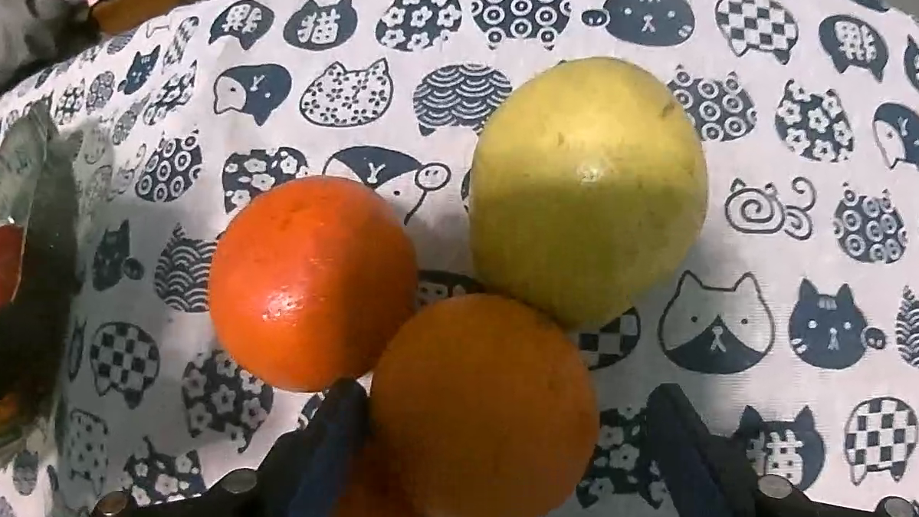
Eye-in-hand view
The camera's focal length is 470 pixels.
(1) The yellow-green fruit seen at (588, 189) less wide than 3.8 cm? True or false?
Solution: False
